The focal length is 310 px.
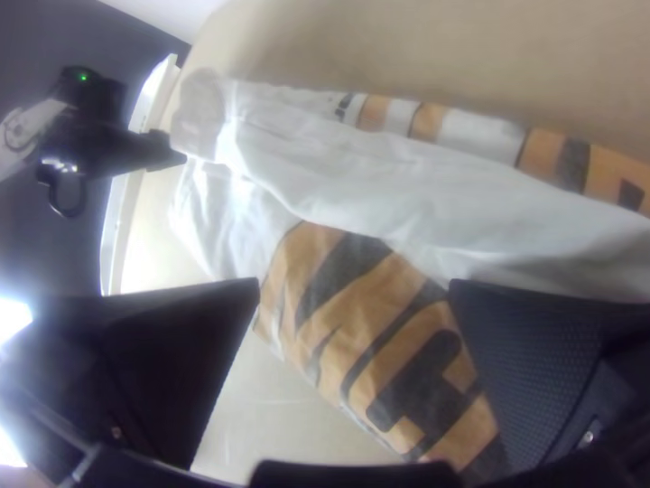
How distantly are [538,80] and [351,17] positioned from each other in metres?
0.152

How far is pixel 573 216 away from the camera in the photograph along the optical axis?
0.221 feet

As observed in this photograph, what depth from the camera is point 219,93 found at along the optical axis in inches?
8.31

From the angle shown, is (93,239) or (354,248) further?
(93,239)

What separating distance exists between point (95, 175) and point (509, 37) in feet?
1.047

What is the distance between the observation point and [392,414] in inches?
4.27

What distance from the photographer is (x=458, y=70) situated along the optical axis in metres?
0.133

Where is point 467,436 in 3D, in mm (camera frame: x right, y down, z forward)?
(50, 75, 92)

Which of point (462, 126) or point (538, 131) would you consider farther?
point (462, 126)

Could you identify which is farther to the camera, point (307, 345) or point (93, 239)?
point (93, 239)

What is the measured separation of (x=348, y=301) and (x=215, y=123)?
6.45 inches

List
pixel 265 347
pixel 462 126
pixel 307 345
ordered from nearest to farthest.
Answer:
pixel 462 126 → pixel 307 345 → pixel 265 347

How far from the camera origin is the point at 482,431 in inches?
3.54

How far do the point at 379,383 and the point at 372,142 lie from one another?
0.101m

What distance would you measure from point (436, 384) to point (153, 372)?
0.097 metres

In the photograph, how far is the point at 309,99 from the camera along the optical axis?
18.7 cm

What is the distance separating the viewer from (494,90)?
0.119 metres

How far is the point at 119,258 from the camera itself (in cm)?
49.6

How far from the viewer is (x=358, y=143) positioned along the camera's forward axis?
12.9cm

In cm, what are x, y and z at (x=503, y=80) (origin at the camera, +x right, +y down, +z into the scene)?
(8.5, -7.7, 11.6)

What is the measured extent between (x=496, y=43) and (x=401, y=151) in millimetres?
88

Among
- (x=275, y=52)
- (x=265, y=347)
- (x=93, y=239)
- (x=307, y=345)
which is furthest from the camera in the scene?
(x=93, y=239)

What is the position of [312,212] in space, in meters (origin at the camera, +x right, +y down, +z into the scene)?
(-0.005, -0.013, 0.126)
